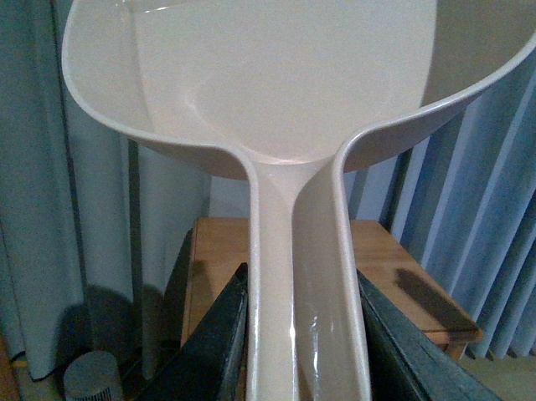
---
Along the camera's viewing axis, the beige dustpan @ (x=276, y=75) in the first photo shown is 0.18 m out.
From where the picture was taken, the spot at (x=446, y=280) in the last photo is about 0.99 m away.
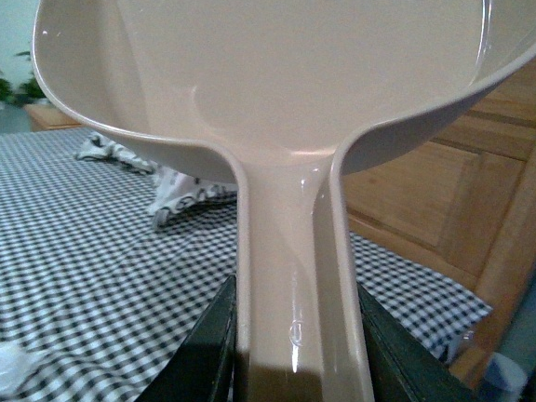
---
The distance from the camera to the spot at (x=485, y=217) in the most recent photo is 0.65 m.
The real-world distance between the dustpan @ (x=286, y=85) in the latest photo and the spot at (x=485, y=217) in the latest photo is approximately 0.61 m.
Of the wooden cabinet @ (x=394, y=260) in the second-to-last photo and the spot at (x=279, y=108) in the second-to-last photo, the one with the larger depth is the wooden cabinet @ (x=394, y=260) in the second-to-last photo.
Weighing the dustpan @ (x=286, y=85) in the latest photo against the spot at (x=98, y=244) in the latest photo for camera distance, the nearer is the dustpan @ (x=286, y=85) in the latest photo.
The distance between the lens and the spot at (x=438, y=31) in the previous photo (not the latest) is 0.17 m.
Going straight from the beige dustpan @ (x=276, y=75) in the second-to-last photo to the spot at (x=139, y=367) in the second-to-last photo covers 0.98 m.
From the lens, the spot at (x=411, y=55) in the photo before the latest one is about 0.17 m away.
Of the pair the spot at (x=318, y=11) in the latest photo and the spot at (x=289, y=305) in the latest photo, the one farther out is the spot at (x=318, y=11) in the latest photo.
